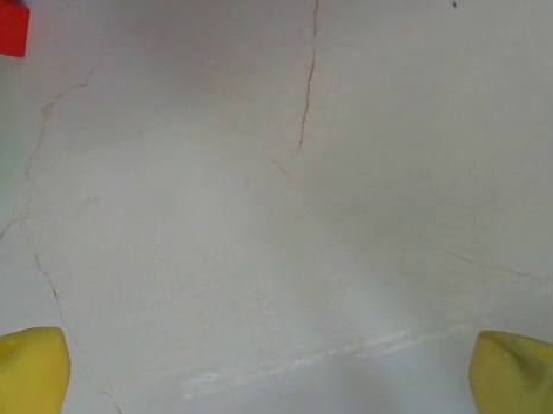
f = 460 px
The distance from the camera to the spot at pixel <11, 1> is seventeen centimetres.
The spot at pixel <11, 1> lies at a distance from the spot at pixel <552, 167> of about twenty centimetres.
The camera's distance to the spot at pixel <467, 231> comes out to fifteen centimetres.
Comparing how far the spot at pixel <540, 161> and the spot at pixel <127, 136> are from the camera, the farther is the spot at pixel <127, 136>.
